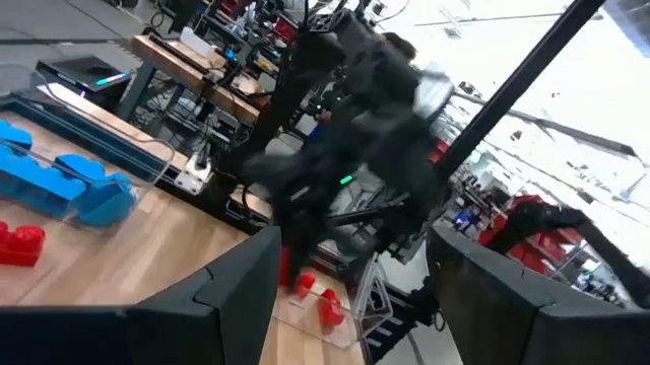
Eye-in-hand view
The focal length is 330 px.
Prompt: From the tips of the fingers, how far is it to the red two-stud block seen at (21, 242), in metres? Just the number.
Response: 0.420

